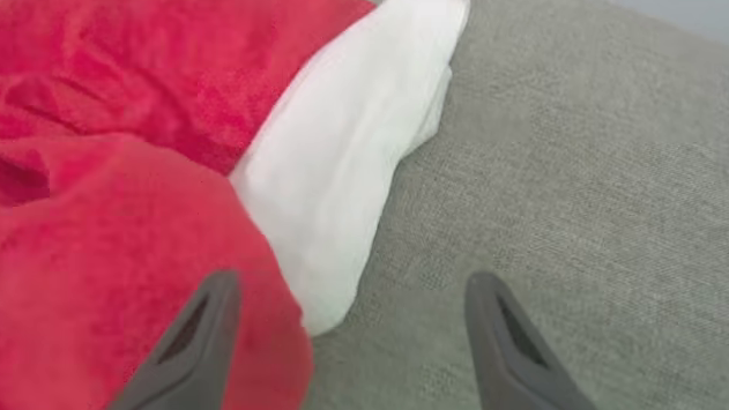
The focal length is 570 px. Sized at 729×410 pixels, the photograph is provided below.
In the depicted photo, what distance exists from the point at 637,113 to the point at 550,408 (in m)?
0.171

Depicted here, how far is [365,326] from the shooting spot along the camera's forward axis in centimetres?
17.8

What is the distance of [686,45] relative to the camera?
0.237 meters

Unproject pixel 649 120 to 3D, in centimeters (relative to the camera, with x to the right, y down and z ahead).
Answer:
(10.7, -3.2, 21.7)

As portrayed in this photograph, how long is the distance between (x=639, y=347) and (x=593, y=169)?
62mm

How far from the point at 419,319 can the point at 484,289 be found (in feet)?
0.271

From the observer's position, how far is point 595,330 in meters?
0.182

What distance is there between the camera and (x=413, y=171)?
0.201m

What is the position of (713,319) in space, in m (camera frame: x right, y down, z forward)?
(0.111, 0.037, 0.186)

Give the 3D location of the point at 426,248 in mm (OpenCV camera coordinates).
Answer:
(20, 15, 189)

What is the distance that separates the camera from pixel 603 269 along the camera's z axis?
190 millimetres

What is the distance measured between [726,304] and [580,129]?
7.5 cm

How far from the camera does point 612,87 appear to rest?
223 millimetres

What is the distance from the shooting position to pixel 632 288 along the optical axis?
18.8 cm

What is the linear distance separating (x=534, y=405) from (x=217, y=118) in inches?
5.90

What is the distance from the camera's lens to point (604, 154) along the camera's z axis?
20.9 centimetres

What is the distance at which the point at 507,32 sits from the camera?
0.231m

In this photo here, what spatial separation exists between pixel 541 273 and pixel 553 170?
39 millimetres
